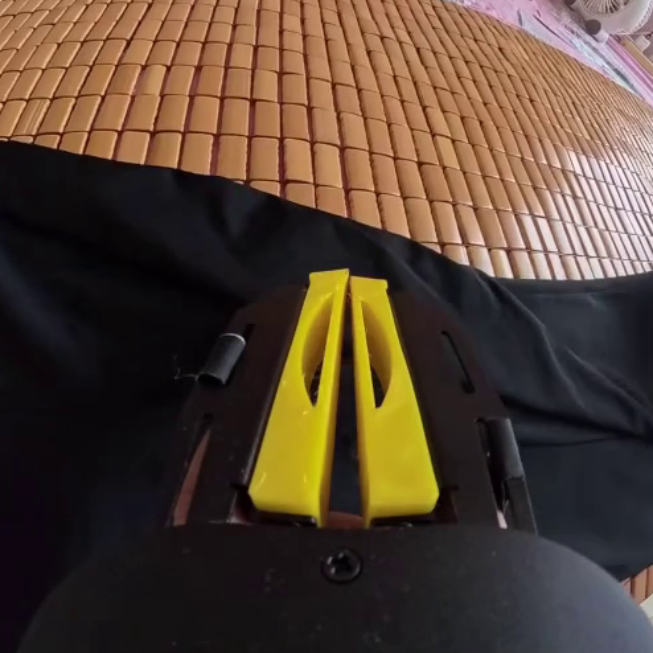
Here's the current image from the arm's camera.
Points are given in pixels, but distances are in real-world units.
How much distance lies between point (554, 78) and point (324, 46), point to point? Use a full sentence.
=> The segment joining point (554, 78) and point (324, 46) has a length of 526 mm.
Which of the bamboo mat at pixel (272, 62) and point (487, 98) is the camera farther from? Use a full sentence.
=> Between the bamboo mat at pixel (272, 62) and point (487, 98), the one lying at greater depth is point (487, 98).
